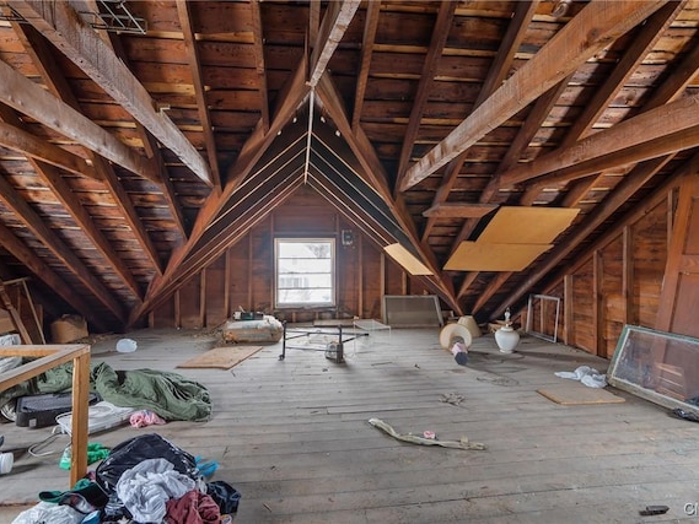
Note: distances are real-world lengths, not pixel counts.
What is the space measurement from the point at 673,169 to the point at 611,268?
53.9 inches

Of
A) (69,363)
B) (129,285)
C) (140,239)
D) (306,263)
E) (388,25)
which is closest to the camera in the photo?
(388,25)

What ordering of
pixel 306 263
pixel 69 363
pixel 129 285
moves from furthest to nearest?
pixel 306 263 > pixel 129 285 > pixel 69 363

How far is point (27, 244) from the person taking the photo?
13.7 ft

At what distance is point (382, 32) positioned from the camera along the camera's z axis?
8.06 feet

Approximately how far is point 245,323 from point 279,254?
1.94 metres

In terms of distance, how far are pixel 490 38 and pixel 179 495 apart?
3260 mm

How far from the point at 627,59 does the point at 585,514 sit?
289 cm

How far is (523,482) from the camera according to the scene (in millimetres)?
2079

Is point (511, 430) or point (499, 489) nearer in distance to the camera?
point (499, 489)

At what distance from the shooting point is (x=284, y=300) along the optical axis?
23.6ft

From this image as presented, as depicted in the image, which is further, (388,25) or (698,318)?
(698,318)

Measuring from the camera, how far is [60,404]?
2.76 m

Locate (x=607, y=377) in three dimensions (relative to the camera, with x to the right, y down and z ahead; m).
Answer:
(2.67, 1.20, 3.77)

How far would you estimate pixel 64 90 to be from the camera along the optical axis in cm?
236

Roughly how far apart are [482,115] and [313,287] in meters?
5.57

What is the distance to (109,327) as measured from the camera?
19.6ft

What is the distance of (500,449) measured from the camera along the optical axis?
7.98 ft

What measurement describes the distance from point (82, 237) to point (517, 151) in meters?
4.73

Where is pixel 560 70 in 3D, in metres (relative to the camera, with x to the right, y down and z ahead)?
(0.89, -0.81, 1.53)

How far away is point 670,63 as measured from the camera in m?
2.68

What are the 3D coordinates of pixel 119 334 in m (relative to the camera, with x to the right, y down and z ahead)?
(-3.93, 1.24, 5.98)
